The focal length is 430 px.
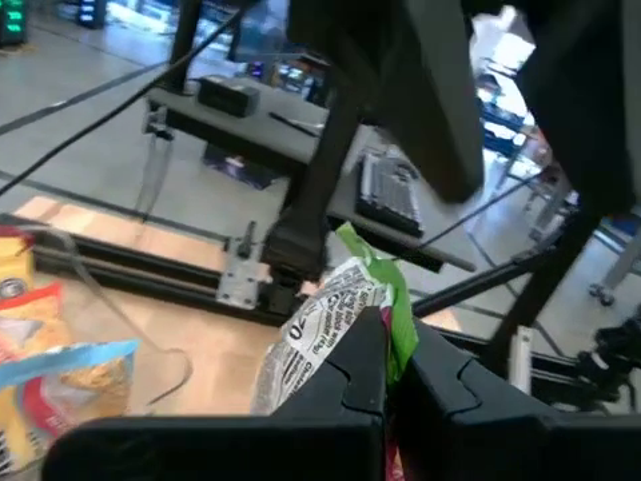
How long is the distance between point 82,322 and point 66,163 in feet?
7.980

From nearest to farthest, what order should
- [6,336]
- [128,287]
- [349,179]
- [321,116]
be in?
[6,336], [128,287], [349,179], [321,116]

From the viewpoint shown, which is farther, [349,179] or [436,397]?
[349,179]

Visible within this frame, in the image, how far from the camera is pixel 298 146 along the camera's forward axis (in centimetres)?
92.6

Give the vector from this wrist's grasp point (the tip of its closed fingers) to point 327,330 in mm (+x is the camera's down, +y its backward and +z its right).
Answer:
(5, -11, -13)

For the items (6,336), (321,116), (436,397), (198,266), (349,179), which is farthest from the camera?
(321,116)

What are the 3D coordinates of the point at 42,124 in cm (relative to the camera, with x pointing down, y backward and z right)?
(-75.3, -288.6, -181.5)

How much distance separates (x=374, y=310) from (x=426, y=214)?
0.945 metres

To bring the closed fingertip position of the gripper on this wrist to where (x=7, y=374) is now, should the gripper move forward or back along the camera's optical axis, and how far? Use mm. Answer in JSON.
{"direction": "forward", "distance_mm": 162}

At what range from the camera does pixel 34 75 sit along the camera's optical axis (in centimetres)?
359.9

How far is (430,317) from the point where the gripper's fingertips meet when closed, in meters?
0.689

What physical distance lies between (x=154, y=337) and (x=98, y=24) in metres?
5.849

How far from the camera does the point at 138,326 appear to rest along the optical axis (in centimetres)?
52.5

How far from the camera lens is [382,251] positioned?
0.899 meters

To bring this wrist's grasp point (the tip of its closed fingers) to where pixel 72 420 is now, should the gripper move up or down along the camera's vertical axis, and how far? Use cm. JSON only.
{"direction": "down", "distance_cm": 10.3}

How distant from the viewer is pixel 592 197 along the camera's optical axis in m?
0.096

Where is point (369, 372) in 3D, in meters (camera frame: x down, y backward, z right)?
(0.022, -0.070, 0.008)

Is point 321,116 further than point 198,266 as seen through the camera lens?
Yes

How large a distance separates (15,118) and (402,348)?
3449mm

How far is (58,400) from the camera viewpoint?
297 millimetres

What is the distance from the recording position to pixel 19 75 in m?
3.492

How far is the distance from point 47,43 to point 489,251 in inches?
187.48

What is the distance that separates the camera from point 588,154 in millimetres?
99

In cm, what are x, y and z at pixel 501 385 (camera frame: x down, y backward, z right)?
(2.2, -6.4, 2.8)

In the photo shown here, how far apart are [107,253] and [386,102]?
0.584 m

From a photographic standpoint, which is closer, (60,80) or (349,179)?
(349,179)

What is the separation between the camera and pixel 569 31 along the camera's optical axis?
0.112m
